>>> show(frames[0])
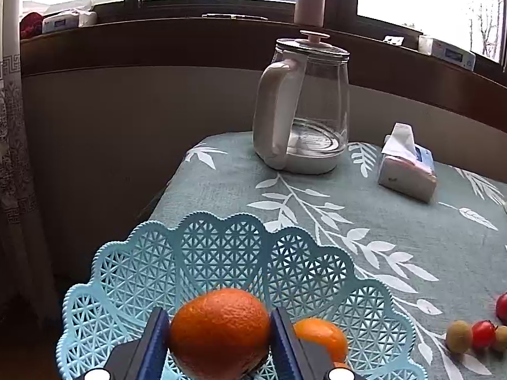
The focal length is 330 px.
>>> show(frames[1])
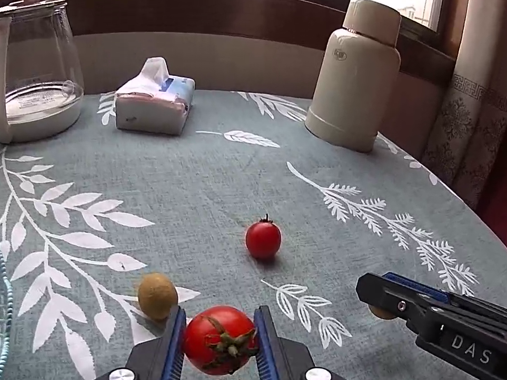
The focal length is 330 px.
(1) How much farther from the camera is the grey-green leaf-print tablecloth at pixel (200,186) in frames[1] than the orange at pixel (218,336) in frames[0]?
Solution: 8.7 inches
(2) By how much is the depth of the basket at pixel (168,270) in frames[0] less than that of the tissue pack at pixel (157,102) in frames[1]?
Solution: 5.9 inches
